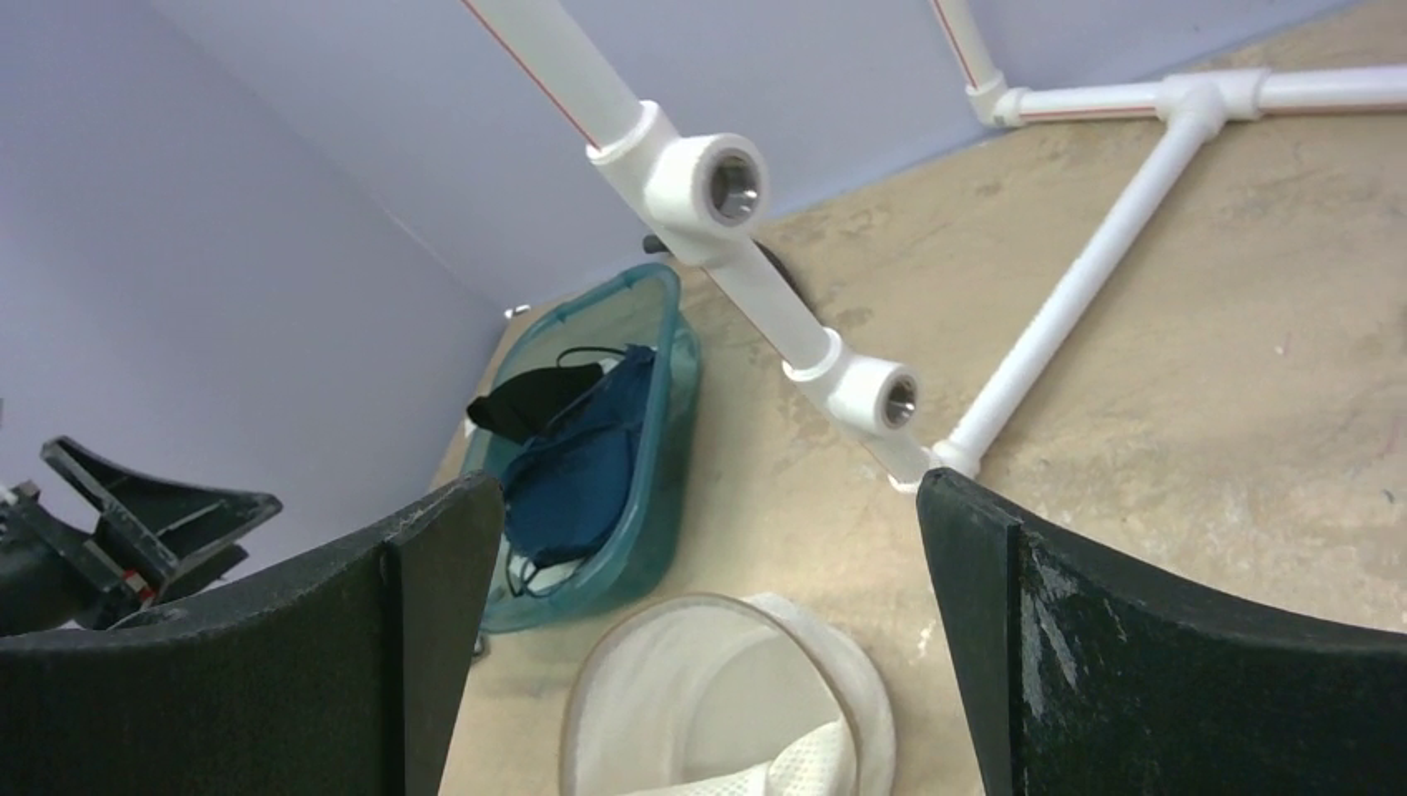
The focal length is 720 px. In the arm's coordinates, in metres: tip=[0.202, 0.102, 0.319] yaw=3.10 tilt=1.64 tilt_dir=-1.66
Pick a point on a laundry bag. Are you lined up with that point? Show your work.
Laundry bag: at (730, 700)
Going straight down, the gripper lands: below the image
Error right in the image ≈ -0.198 m
Error up in the image ≈ 0.102 m
Image right, in the arm's axes = (cos(yaw), sin(yaw)) = (cos(3.10), sin(3.10)) = (-0.999, 0.042)
Image up, in the arm's axes = (-sin(yaw), cos(yaw)) = (-0.042, -0.999)
Move = error right · image right + error up · image up = -0.198 · (-0.999, 0.042) + 0.102 · (-0.042, -0.999) = (0.194, -0.110) m
New position = tip + move = (0.202, 0.102) + (0.194, -0.110) = (0.396, -0.008) m
Length of the move = √(0.194² + (-0.110)²) = 0.223 m
Lined up (within 0.02 m)? 0.223 ≥ 0.02, so no
